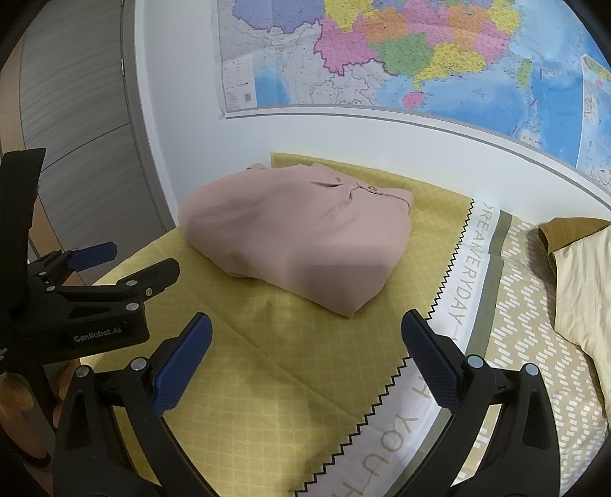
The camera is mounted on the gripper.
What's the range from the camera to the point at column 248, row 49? 391 mm.
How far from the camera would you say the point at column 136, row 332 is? 86 mm.
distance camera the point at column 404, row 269 257 mm.
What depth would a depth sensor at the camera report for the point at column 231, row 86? 490 mm.
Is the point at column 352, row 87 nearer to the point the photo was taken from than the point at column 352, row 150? Yes.
